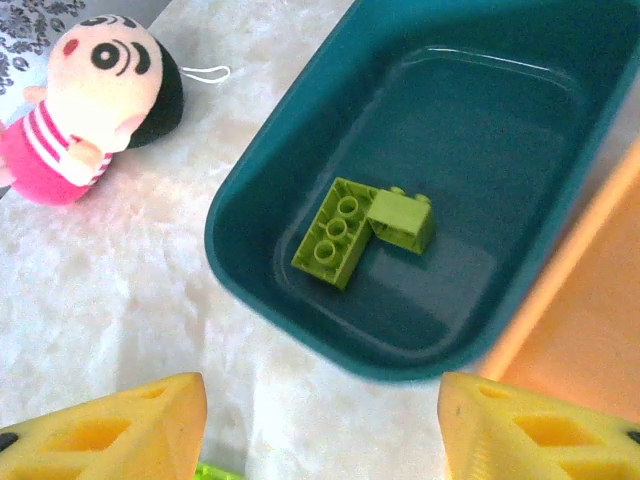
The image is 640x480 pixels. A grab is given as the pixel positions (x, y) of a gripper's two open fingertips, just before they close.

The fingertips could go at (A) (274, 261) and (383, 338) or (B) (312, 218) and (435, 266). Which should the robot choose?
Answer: B

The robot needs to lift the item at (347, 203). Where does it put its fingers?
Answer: [[318, 203], [431, 270]]

